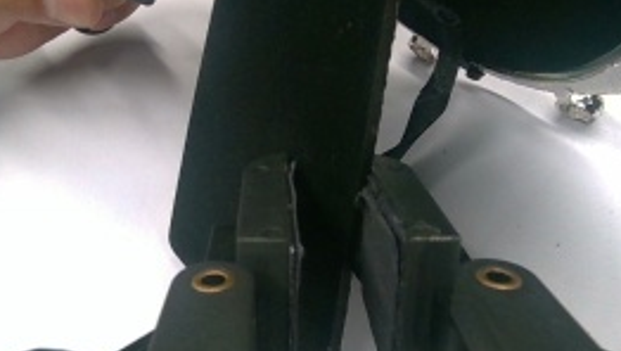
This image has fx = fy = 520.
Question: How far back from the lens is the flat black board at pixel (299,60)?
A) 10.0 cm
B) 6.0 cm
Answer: A) 10.0 cm

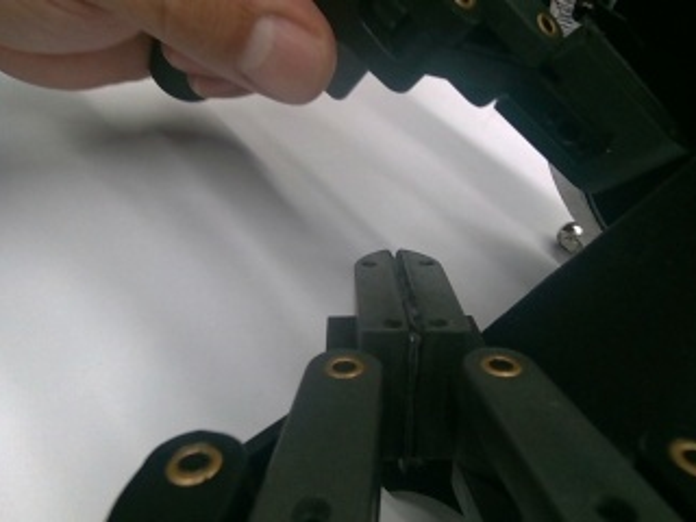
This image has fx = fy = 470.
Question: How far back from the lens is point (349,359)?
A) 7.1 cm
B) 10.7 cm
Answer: A) 7.1 cm

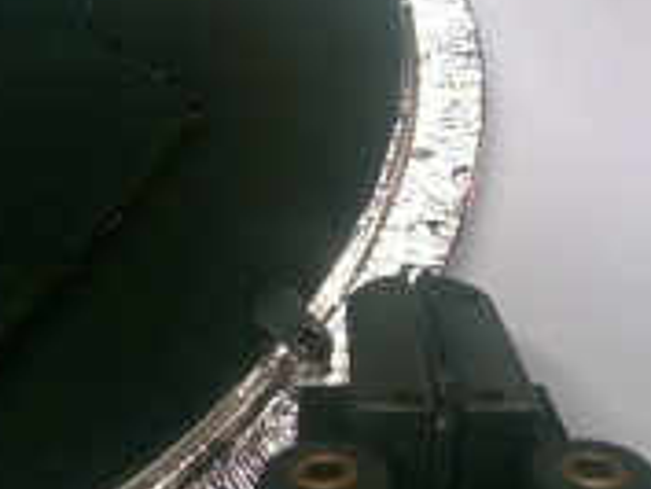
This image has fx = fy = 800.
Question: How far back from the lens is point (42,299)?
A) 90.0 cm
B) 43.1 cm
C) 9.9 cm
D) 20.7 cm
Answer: C) 9.9 cm

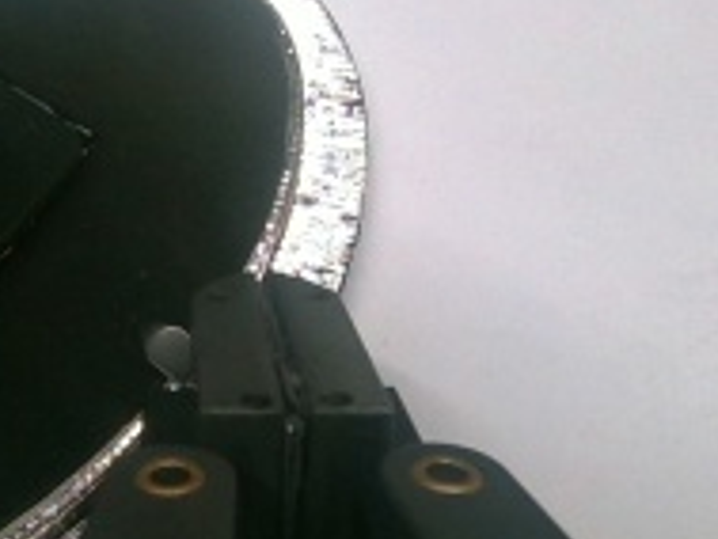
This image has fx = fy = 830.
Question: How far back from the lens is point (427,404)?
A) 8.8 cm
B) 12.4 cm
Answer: B) 12.4 cm

